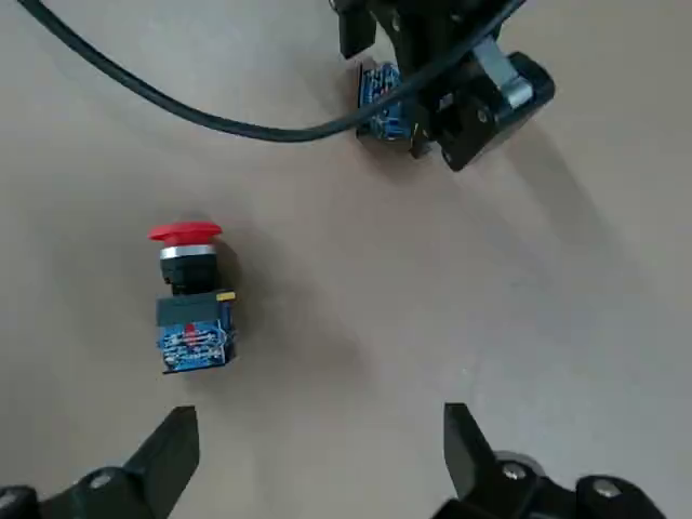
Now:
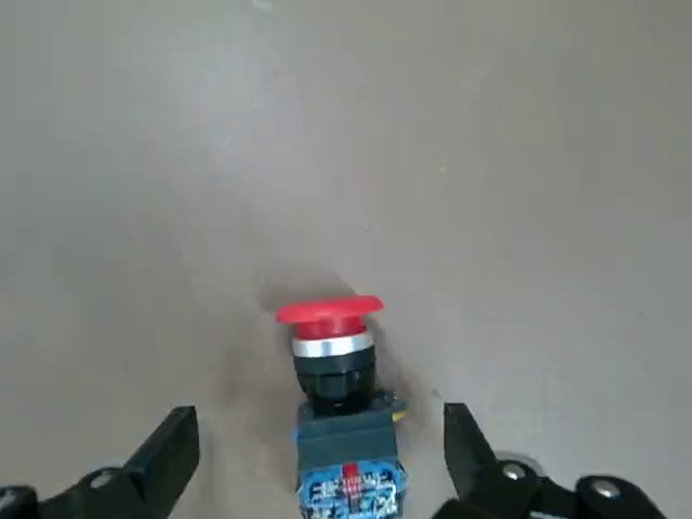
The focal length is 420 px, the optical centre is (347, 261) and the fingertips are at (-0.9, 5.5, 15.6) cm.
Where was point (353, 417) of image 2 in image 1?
[192, 296]
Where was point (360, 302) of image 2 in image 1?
[203, 225]
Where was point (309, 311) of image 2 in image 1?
[167, 230]
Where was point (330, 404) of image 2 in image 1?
[176, 286]
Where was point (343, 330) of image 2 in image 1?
[188, 242]
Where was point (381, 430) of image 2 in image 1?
[210, 304]
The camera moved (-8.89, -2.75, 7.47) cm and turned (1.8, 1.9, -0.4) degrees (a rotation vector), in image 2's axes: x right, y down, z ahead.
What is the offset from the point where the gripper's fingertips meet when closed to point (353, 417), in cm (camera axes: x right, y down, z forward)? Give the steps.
Match in image 1: (192, 296)
Lens distortion: small
With the camera's turn undone = (192, 296) rotated by (-1.8, -1.9, 0.4) degrees = (175, 309)
Shift in x = 175 - 353 = -178 px
Pixels from centre = 175 - 347 = -172 px
Depth = (focal length · move right - pixels from centre · move ahead) / shift = (420 · (-8.89) - (-172) · 7.47) / (-178) = (-3733.8 - (-1284.84)) / (-178) = -2448.96 / (-178) = 13.8 cm
Right of the camera = (x - centre x) · depth / focal length = (353 - 347) · 13.8 / 420 = 0.2 cm
Down from the camera = (y - centre y) · depth / focal length = (417 - 261) · 13.8 / 420 = 5.1 cm
From the fingertips = (right, down, depth) - fingertips = (0.2, 5.1, 13.8) - (-0.9, 5.5, 15.6) = (1.1, -0.4, -1.8) cm
Between the fingers? yes
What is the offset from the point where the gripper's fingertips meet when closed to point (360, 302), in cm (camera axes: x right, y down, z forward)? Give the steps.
Match in image 1: (203, 225)
Lens distortion: small
With the camera's turn undone = (203, 225) rotated by (-1.8, -1.9, 0.4) degrees = (188, 237)
Shift in x = 188 - 360 = -172 px
Pixels from centre = 188 - 347 = -159 px
Depth = (focal length · move right - pixels from centre · move ahead) / shift = (420 · (-8.89) - (-159) · 7.47) / (-172) = (-3733.8 - (-1187.73)) / (-172) = -2546.07 / (-172) = 14.8 cm
Right of the camera = (x - centre x) · depth / focal length = (360 - 347) · 14.8 / 420 = 0.5 cm
Down from the camera = (y - centre y) · depth / focal length = (302 - 261) · 14.8 / 420 = 1.4 cm
From the fingertips = (right, down, depth) - fingertips = (0.5, 1.4, 14.8) - (-0.9, 5.5, 15.6) = (1.4, -4.1, -0.8) cm
Between the fingers? no
